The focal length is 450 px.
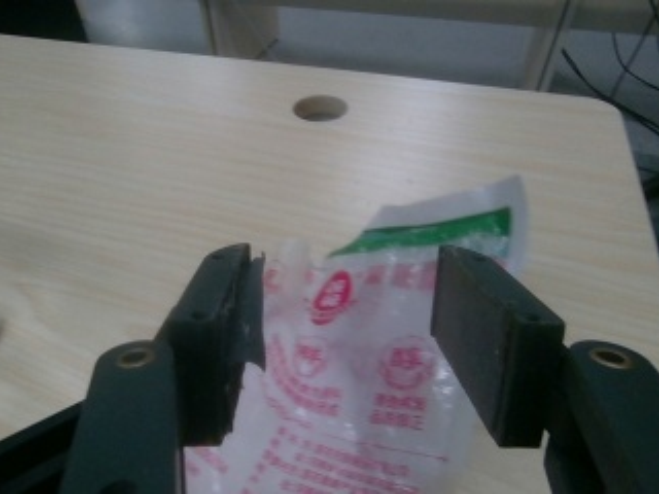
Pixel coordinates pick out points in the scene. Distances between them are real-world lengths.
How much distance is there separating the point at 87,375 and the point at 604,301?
0.277 m

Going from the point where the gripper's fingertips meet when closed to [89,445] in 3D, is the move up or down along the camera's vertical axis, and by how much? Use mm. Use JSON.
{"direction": "down", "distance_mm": 17}

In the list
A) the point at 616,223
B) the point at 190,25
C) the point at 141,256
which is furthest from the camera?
the point at 190,25

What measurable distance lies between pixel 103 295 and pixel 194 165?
13.3cm

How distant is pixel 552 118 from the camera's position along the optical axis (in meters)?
0.393

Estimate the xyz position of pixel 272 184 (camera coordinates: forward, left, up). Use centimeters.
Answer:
(32.9, 4.2, 4.6)

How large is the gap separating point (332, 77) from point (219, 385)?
1.411 ft

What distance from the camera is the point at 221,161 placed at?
350 mm

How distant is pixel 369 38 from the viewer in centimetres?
219.2

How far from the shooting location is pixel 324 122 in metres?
0.391

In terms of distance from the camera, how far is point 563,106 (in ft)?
1.338

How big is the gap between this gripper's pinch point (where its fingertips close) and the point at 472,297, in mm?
37

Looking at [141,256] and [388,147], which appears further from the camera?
[388,147]

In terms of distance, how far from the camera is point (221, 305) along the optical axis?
0.250 ft

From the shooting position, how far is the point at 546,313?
0.238 ft

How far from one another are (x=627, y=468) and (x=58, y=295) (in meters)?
0.280

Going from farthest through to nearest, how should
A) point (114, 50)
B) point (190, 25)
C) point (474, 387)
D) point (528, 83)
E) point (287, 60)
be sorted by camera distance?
point (190, 25) > point (287, 60) > point (528, 83) > point (114, 50) > point (474, 387)

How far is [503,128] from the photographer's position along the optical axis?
38.1 cm

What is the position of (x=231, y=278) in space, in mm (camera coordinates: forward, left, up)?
(85, 19, -6)

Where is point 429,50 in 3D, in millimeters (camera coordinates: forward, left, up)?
(2082, -456, 905)

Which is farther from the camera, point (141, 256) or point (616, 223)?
point (616, 223)

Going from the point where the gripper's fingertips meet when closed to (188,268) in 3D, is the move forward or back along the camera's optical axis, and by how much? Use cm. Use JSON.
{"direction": "forward", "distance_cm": 15.7}

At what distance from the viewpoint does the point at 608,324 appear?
0.243 meters

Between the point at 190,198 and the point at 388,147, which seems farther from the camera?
the point at 388,147

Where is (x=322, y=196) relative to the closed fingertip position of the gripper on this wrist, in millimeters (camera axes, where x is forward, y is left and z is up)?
(205, 7, 42)

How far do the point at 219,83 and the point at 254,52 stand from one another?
1.670 meters

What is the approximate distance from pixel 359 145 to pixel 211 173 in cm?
12.1
